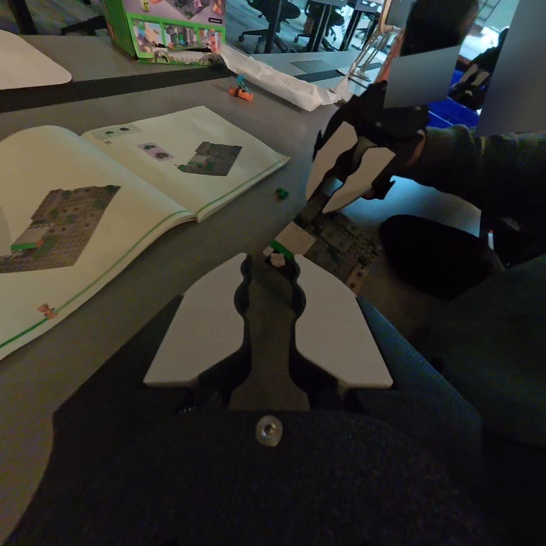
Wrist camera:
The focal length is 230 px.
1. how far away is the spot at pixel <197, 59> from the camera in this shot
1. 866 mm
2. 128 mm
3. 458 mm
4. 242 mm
3.
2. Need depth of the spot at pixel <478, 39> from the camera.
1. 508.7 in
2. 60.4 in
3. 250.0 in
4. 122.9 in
4.
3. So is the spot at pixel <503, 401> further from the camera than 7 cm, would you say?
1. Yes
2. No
1.
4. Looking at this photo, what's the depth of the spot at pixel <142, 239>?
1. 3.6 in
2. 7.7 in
2.
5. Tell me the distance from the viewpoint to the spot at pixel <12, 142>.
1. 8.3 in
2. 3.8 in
1.
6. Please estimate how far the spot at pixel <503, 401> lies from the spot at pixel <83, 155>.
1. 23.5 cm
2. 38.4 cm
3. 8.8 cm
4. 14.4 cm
2.
